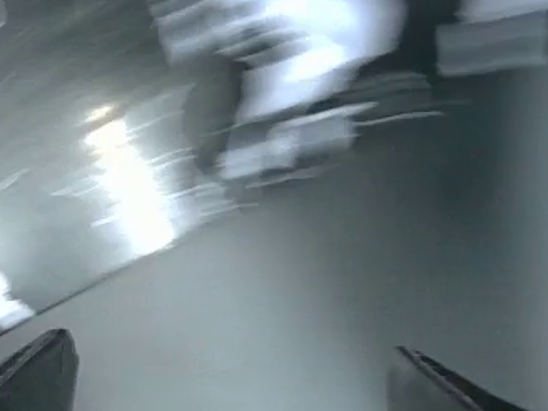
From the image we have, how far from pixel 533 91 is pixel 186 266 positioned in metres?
0.105

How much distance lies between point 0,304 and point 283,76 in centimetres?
11.9

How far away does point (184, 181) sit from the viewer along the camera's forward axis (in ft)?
0.611

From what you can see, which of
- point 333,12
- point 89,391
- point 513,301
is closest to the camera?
point 333,12

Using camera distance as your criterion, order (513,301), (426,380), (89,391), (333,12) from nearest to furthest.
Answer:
(426,380)
(333,12)
(513,301)
(89,391)

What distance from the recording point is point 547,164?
174 millimetres

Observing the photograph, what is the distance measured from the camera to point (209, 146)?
182mm

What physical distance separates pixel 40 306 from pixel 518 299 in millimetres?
147

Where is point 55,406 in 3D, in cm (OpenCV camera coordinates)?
(-4.5, 4.1, 12.9)

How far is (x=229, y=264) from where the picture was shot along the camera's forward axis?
19.4 cm

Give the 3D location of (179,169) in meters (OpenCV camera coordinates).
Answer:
(-0.027, -0.010, 0.185)

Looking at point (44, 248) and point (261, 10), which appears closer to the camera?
point (261, 10)

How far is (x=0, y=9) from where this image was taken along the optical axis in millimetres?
174

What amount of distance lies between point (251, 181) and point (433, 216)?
0.167ft

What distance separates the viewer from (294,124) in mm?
177

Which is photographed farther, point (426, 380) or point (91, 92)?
point (91, 92)

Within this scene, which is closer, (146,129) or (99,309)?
(146,129)

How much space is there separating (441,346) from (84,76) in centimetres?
12.9

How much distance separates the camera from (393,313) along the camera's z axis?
0.638 feet

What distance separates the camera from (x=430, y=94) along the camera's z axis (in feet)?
0.561

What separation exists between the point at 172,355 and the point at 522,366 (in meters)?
0.108

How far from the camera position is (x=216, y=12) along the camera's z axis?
0.169 metres

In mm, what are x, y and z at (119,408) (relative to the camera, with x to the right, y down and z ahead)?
(-54, 71, 219)
